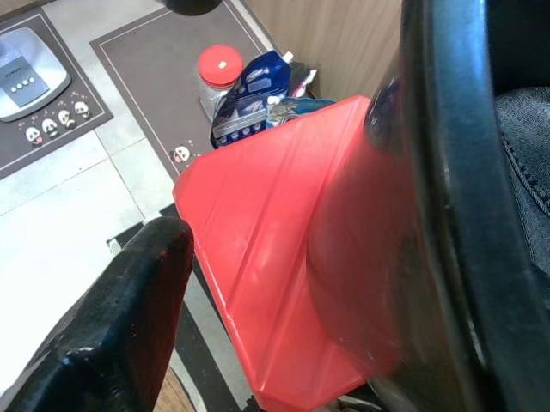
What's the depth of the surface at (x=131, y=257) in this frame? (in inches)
Maybe 2.8 inches.

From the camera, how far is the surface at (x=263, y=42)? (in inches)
I'd estimate 35.7 inches.

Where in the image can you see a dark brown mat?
(x=159, y=78)

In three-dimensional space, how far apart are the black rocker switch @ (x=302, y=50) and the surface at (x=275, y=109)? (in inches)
The camera can't see the black rocker switch from here.

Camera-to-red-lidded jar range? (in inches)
Depth: 32.5 inches.

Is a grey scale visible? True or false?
True

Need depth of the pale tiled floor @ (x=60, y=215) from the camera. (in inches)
It's roughly 32.3 inches from the lens.

